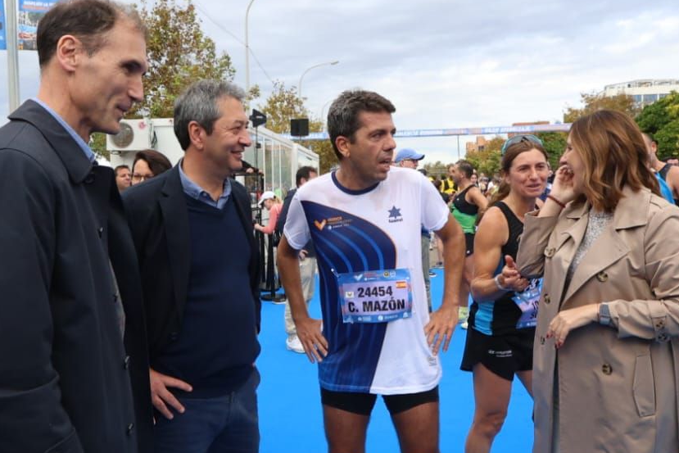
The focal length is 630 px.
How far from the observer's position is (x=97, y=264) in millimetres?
1542

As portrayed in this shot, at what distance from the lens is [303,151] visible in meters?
28.6

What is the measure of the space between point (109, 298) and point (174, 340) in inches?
28.7

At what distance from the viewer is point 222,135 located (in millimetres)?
2327

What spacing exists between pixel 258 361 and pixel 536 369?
413 cm

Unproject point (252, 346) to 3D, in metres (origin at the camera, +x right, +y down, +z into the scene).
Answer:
(-0.34, 0.46, 2.45)

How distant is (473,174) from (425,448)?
23.8ft

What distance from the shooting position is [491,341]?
3.22m

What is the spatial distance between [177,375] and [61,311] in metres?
0.95

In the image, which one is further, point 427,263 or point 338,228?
point 427,263

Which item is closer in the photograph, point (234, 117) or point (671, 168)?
point (234, 117)

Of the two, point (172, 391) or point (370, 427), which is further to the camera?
point (370, 427)

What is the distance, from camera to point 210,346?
2284 mm

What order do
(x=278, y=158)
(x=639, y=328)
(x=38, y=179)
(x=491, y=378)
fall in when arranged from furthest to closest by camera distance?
(x=278, y=158)
(x=491, y=378)
(x=639, y=328)
(x=38, y=179)

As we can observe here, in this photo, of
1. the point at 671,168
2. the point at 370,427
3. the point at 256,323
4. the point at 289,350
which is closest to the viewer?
the point at 256,323

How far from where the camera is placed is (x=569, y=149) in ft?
8.23

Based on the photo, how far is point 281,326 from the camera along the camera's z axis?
25.3ft

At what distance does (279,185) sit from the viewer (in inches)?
806

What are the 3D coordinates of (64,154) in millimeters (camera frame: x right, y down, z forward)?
(-666, -174, 1502)

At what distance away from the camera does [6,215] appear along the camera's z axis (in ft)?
4.20

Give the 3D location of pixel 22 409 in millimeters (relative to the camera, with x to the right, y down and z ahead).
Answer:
(-637, 367, 1251)

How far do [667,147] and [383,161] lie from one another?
156ft

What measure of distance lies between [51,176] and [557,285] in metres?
1.78
